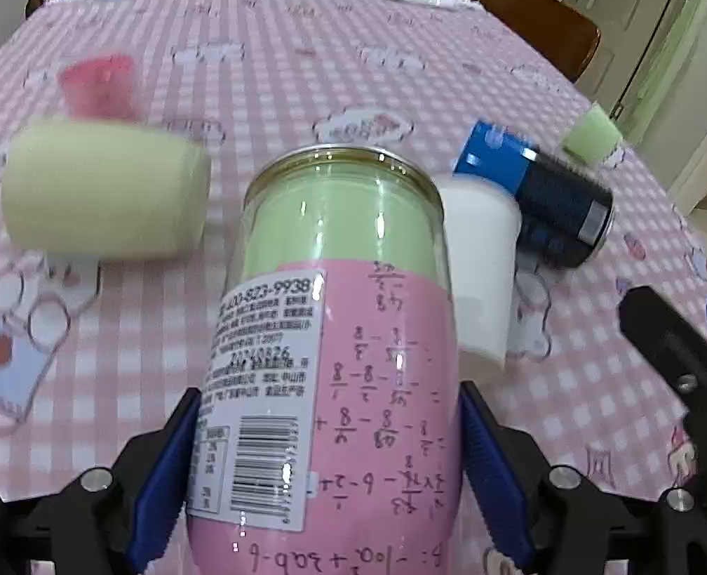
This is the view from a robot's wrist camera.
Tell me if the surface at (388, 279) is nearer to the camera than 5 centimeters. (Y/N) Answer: N
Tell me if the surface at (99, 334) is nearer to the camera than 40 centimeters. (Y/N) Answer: Y
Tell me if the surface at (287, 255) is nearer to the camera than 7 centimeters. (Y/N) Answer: N
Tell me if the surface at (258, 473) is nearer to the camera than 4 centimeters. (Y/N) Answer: N
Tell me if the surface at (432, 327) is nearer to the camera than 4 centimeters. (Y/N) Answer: N
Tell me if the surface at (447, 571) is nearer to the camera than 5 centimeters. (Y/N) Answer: N
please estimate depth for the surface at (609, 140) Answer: Roughly 35.5 centimeters
